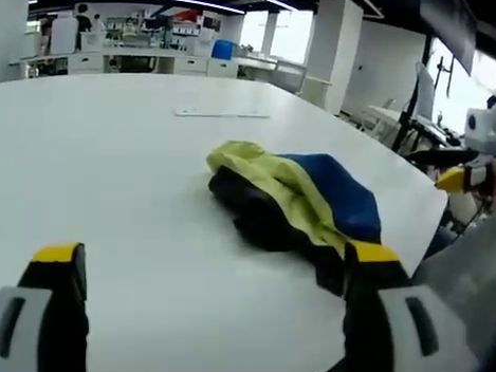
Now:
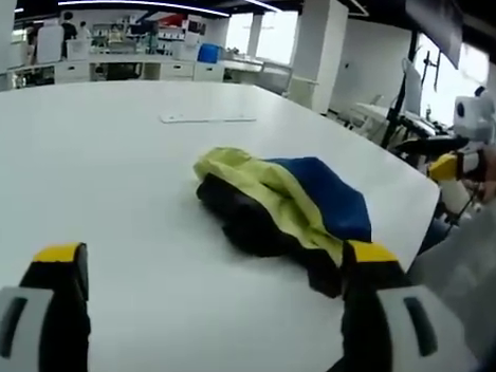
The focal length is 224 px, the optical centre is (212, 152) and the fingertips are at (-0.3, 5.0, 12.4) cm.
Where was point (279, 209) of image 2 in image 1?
[291, 204]
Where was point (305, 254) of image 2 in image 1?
[314, 250]
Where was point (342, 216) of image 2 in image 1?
[352, 212]
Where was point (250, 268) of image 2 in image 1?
[258, 263]
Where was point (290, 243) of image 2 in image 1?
[300, 239]
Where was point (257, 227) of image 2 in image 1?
[268, 221]
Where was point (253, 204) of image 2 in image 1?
[265, 197]
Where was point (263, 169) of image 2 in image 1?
[276, 164]
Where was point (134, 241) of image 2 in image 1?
[143, 233]
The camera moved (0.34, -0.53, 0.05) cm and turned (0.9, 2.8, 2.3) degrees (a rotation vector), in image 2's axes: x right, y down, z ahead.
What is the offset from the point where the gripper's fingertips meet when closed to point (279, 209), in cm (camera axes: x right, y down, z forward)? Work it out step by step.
Match in image 1: (291, 204)
Lens distortion: small
Without the rotation = (291, 204) rotated by (-0.9, -2.8, -2.3) degrees = (281, 204)
Disparity in y = 204 - 209 = -5 px, too small to triangulate
Depth ≈ 25.1 cm
Right of the camera ≈ 8.0 cm
Down from the camera ≈ 6.8 cm
From the fingertips = (right, down, depth) - fingertips = (8.0, 6.8, 25.1) - (-0.3, 5.0, 12.4) = (8.3, 1.8, 12.7) cm
Between the fingers? no
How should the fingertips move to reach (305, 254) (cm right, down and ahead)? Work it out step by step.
Match in image 1: (314, 250)
Lens distortion: too large to triangulate
Depth ≈ 22.2 cm
Right of the camera ≈ 10.7 cm
Down from the camera ≈ 11.7 cm
From the fingertips = (right, down, depth) - fingertips = (10.7, 11.7, 22.2) - (-0.3, 5.0, 12.4) = (11.0, 6.7, 9.8) cm
Between the fingers? no
